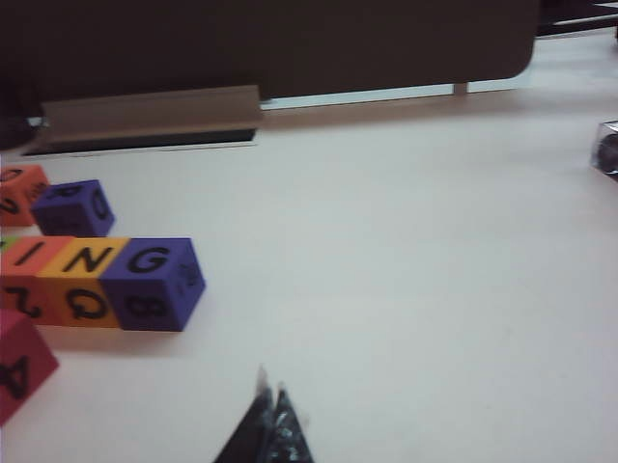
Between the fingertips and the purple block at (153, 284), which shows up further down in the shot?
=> The fingertips.
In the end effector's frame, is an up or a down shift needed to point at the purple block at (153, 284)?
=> Down.
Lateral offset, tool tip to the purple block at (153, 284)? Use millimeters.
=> 107 mm left.
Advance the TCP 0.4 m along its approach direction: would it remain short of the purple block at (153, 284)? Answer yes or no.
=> No
